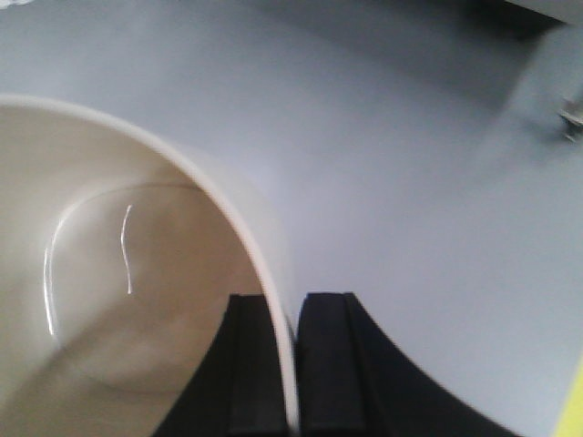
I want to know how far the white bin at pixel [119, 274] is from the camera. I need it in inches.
7.1 inches
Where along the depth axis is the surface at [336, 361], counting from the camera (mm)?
89 millimetres
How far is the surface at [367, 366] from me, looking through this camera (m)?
0.084 metres
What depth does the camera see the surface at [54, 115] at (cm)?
14.3 centimetres
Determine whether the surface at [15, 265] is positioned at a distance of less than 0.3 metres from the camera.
yes
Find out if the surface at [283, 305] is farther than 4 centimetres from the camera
yes
